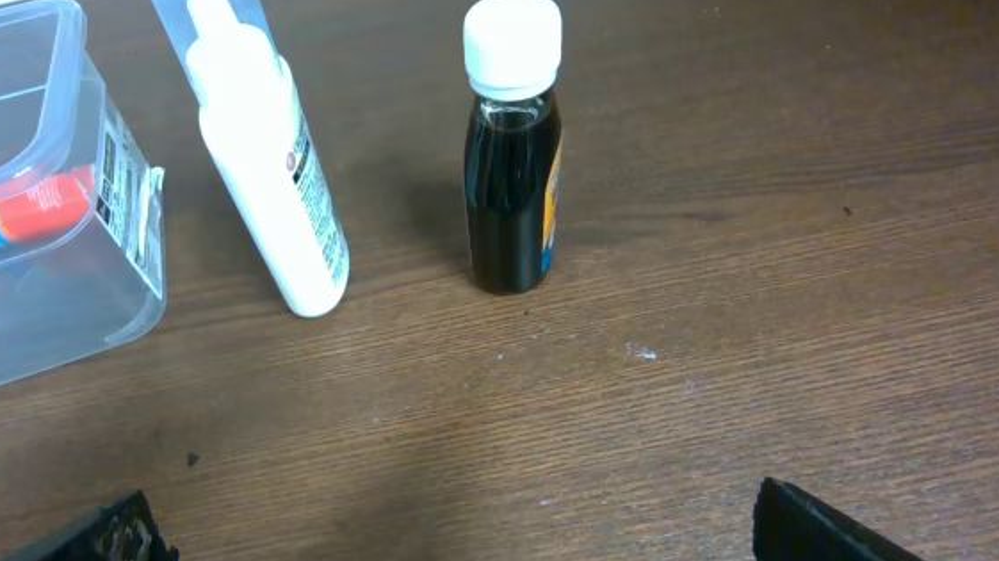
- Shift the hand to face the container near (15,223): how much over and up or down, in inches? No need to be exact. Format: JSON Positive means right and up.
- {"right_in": -6, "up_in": 1}
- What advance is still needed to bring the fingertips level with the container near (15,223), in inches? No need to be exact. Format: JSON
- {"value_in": 5}
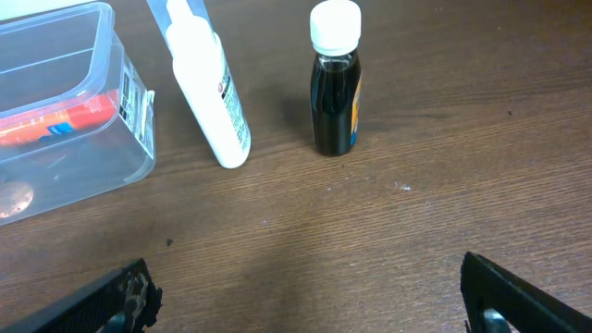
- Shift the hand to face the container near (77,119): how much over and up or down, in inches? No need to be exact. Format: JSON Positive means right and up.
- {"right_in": -6, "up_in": 1}
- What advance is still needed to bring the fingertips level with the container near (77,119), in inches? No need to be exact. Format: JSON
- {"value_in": 5}
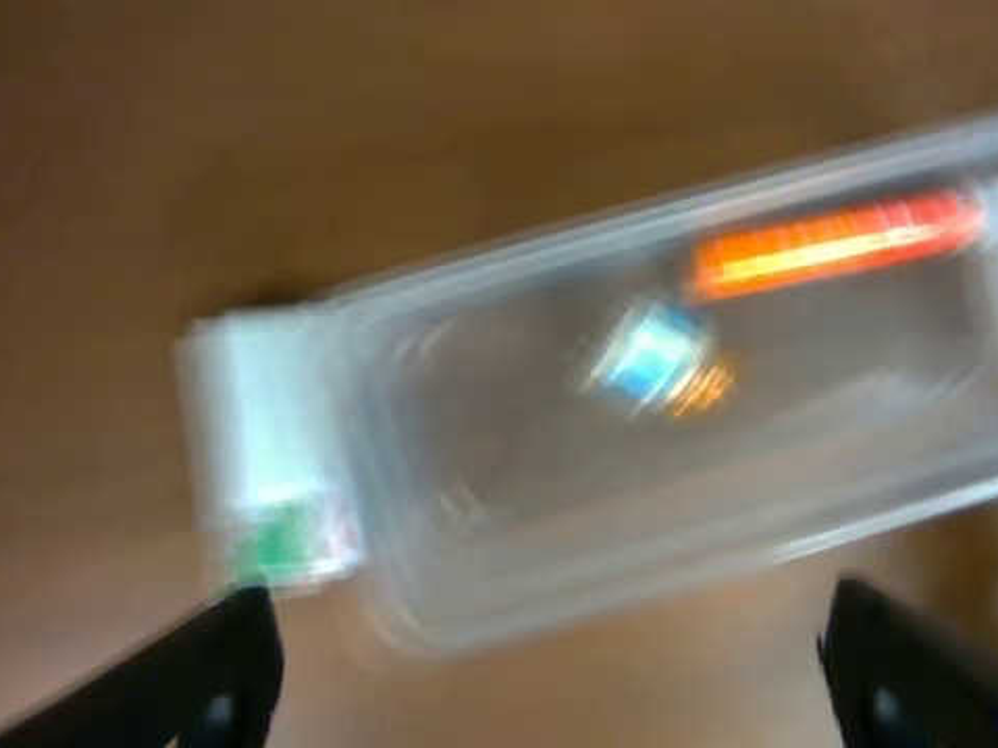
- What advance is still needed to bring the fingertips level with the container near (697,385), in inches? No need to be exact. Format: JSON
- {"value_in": 9}
